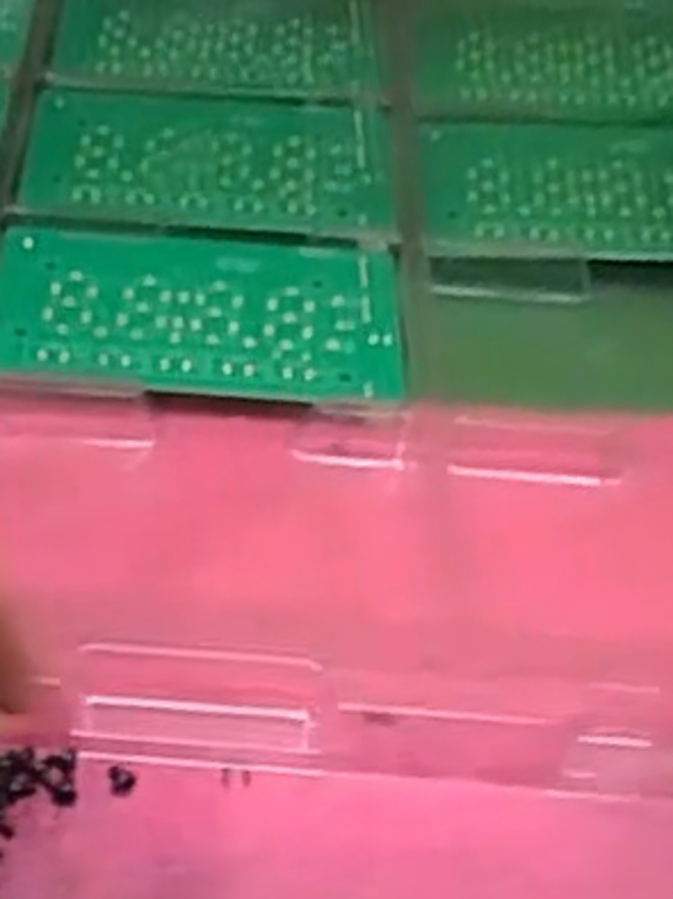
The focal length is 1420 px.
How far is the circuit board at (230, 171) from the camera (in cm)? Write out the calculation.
Opposite edges: (25, 151), (391, 173)
Actual size: about 10.9 cm
Size in pixels = sqrt((391 - 25)^2 + (173 - 151)^2) = 367 px
Distance = focal length * actual size / size in pixels = 1420 * 10.9 / 367 = 42.2 cm
